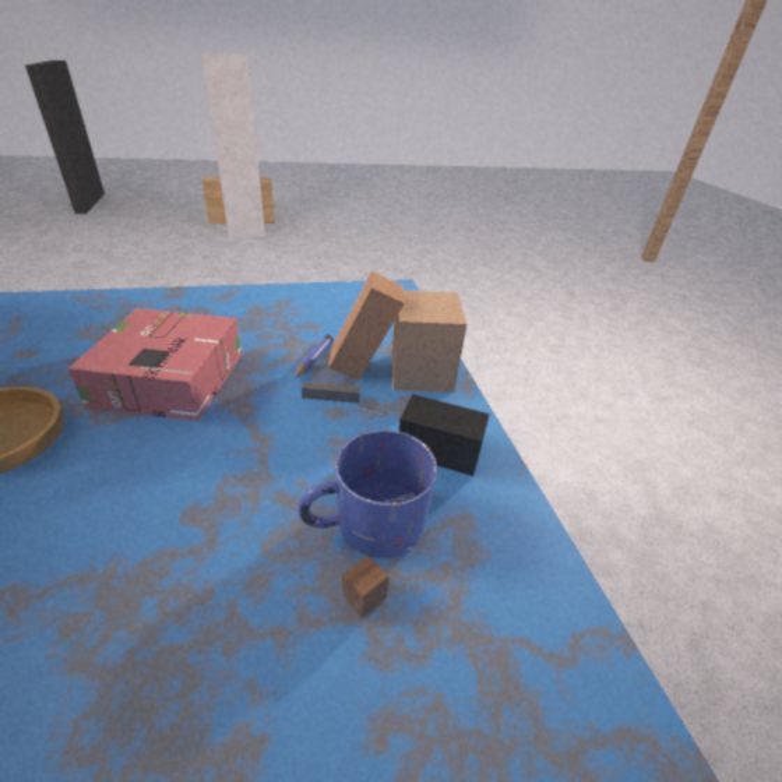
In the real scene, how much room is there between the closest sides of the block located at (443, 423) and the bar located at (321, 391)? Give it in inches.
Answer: Around 2.7 inches
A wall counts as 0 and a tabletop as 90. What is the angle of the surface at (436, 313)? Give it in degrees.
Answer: Around 90 deg
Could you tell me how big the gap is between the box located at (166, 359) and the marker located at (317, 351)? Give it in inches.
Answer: Around 3.2 inches
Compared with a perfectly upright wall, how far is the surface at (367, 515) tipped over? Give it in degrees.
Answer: Around 0 deg
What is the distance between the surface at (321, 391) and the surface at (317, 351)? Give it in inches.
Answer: Around 3.4 inches
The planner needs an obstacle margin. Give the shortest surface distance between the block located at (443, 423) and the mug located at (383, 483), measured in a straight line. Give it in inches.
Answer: Around 1.6 inches
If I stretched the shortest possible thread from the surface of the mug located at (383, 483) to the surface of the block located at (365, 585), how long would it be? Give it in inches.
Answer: Around 0.7 inches
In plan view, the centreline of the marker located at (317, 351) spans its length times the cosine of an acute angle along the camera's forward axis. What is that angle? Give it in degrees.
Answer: Around 16 deg
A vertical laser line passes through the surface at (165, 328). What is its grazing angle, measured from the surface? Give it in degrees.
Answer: Around 90 deg
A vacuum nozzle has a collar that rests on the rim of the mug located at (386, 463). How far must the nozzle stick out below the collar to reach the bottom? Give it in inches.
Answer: Around 2.5 inches
